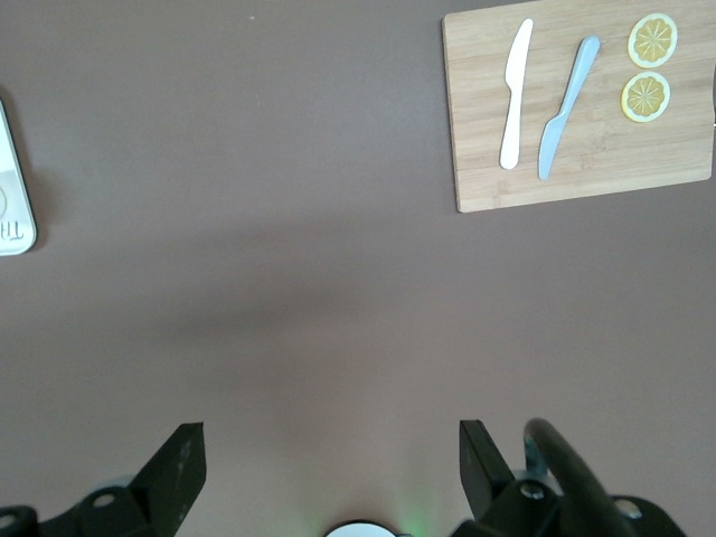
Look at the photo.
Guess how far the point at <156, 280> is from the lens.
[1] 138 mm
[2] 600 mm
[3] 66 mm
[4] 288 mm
2
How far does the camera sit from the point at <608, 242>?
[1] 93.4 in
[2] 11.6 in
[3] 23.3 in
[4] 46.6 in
3
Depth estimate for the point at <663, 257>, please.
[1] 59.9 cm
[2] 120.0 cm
1
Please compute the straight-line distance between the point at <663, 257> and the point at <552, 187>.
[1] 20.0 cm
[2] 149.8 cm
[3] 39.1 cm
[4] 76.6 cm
1
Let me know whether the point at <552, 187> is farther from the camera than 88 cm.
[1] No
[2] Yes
1
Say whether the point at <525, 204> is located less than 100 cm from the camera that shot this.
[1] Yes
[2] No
1
